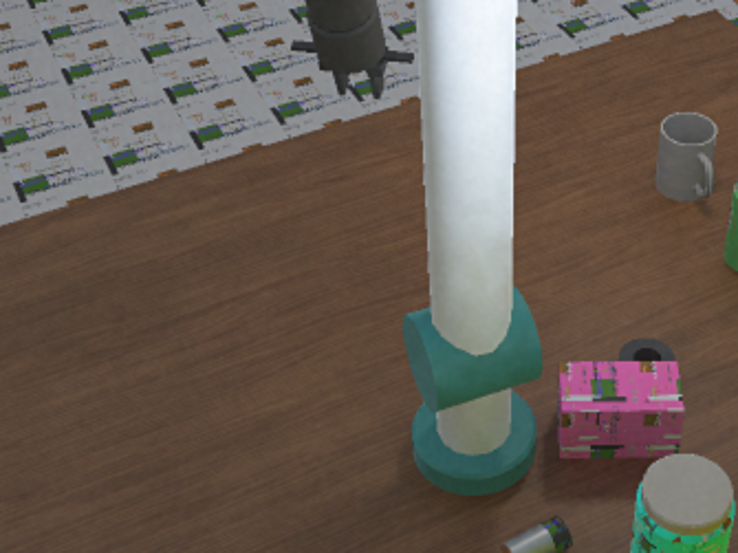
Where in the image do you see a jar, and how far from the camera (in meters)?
[679, 527], 1.040 meters

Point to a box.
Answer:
(620, 408)

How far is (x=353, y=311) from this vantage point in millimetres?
1468

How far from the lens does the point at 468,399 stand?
46.40 inches

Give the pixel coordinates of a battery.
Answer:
(536, 545)

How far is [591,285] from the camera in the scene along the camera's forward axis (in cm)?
146.8

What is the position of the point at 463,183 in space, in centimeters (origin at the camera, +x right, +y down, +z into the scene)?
(7.7, -7.5, 100.6)

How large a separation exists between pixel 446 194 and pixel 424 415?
13.75 inches

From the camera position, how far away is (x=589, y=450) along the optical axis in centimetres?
127.3

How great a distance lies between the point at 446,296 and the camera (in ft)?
3.64

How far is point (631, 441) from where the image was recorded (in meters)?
1.26

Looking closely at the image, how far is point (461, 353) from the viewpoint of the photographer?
1.15 metres

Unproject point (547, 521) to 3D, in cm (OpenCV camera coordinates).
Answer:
(17.3, 23.7, 119.8)

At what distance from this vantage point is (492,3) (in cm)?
88.8
